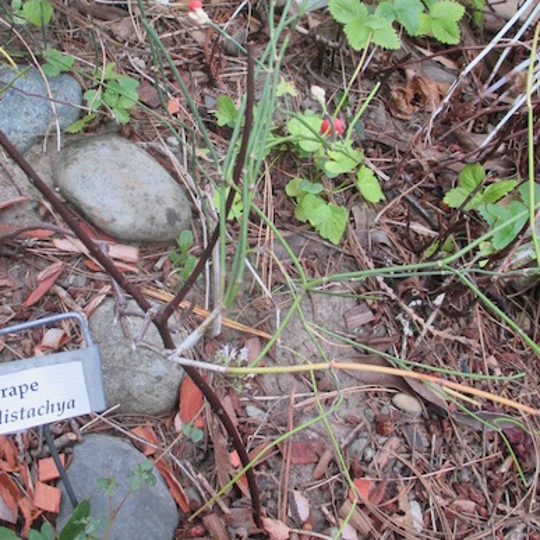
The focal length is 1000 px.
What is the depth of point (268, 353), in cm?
53.5
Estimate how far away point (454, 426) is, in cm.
54.7
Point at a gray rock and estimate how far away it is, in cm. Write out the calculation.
Location: (122, 190)
Edge pixels: (62, 154), (186, 228)
Span in the image = sqrt((186 - 62)^2 + (228 - 154)^2) = 144 px
Actual span: about 7.8 cm
Depth = focal length * actual span / span in the image = 1000 * 7.8 / 144 = 54.2 cm
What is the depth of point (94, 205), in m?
0.530
